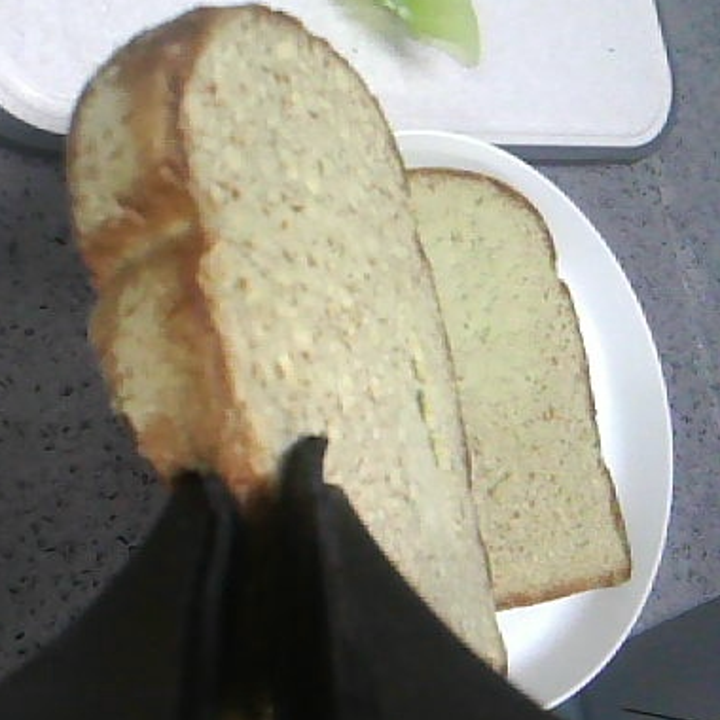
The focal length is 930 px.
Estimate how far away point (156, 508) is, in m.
0.248
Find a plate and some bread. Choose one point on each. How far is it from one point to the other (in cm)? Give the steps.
Plate: at (563, 639), depth ≈ 30.8 cm
Bread: at (552, 525), depth ≈ 30.3 cm
Difference across the image ≈ 3.9 cm
Depth difference = 30.8 - 30.3 = 0.5 cm
Total distance = sqrt(difference across the image^2 + depth difference^2) = sqrt(3.9^2 + 0.5^2) = 3.9 cm
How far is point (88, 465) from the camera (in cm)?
24.7
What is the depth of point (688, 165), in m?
0.412
